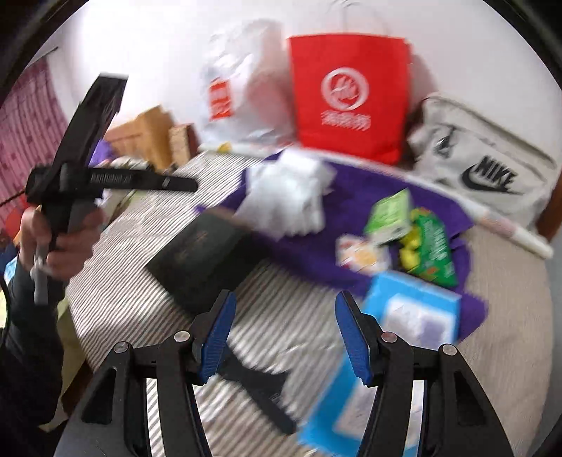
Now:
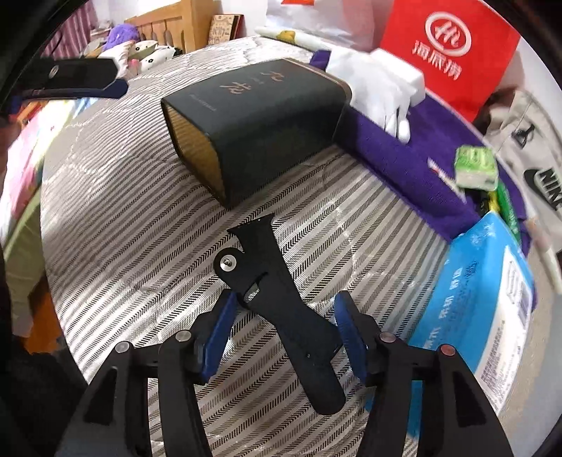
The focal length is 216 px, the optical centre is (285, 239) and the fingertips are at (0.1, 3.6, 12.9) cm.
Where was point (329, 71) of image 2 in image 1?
[245, 201]
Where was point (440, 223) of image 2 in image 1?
[351, 288]
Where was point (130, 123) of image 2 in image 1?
[128, 267]
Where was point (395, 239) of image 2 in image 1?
[313, 317]
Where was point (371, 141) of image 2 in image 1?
[281, 252]
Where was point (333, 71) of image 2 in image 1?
[251, 194]
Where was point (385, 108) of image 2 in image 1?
[294, 211]
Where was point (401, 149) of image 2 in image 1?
[308, 247]
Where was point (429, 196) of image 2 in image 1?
[334, 277]
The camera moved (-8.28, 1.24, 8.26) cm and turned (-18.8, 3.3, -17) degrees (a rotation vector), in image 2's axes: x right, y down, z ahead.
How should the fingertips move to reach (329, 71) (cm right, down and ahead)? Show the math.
In image 1: (245, 201)
Lens distortion: too large to triangulate
Estimated depth: about 19.5 cm
Right of the camera: about 5.2 cm
Down from the camera: about -19.8 cm
From the fingertips = (right, down, depth) - fingertips = (5.2, -19.8, 19.5) - (0.1, 3.6, 12.9) = (5.1, -23.4, 6.6) cm
Between the fingers? no
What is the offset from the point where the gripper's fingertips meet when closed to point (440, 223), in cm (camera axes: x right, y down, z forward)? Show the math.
In image 1: (351, 288)
Lens distortion: too large to triangulate
Estimated depth: about 15.2 cm
Right of the camera: about 13.4 cm
Down from the camera: about -1.4 cm
From the fingertips = (right, down, depth) - fingertips = (13.4, -1.4, 15.2) - (0.1, 3.6, 12.9) = (13.3, -5.0, 2.3) cm
Between the fingers? no
